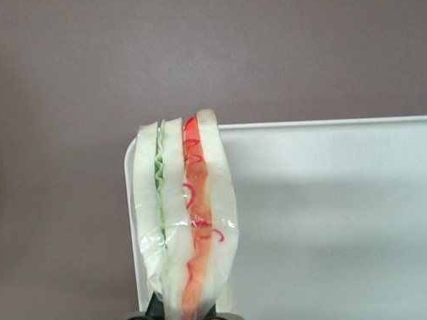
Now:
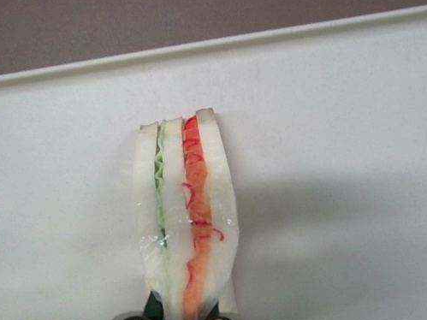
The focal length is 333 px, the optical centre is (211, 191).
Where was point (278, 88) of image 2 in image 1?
[402, 152]
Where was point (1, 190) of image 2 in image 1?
hidden
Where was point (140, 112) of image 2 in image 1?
[299, 157]
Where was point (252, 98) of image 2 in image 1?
[381, 157]
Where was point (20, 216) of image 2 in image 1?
hidden
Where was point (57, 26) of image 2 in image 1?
[250, 90]
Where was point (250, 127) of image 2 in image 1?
[376, 177]
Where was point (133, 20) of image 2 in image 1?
[305, 91]
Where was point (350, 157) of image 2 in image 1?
out of view
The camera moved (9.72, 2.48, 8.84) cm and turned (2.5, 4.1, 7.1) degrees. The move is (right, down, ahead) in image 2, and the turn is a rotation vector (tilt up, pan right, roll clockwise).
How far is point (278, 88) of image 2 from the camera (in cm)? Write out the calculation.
In image 1: (402, 152)
Lens distortion: small
Without the rotation = (402, 152) rotated by (-2.5, -4.1, -7.1) degrees = (366, 147)
Parallax in x = 366 - 278 = 88 px
Pixels from centre = 366 - 211 = 155 px
Depth = (focal length * move right - pixels from centre * move ahead) / parallax = (333 * 9.72 - 155 * 8.84) / 88 = (3236.76 - 1370.2) / 88 = 1866.56 / 88 = 21.2 cm
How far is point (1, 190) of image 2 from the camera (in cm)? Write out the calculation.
In image 1: hidden, so can't triangulate
Estimated depth ≈ 21.5 cm
